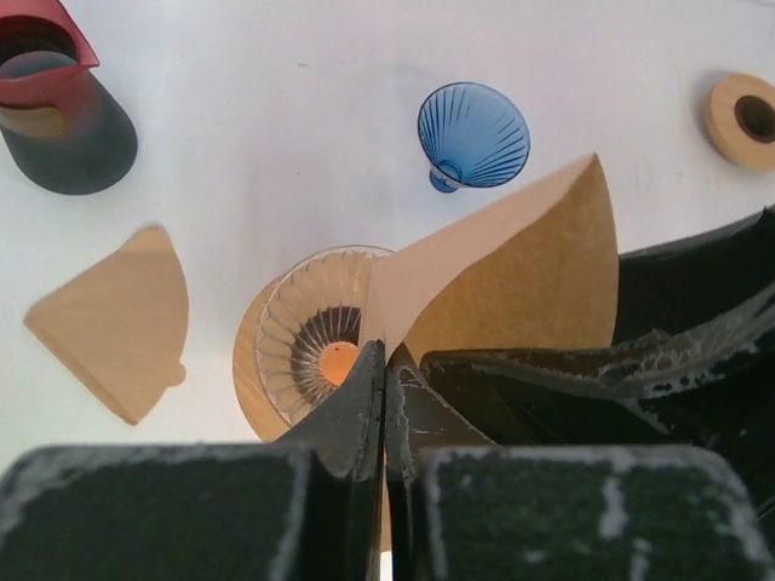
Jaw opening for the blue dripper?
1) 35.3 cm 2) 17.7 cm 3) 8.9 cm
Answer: 3
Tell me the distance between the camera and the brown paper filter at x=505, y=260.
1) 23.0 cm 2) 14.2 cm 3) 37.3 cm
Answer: 2
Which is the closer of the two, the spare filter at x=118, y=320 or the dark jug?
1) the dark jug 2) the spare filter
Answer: 1
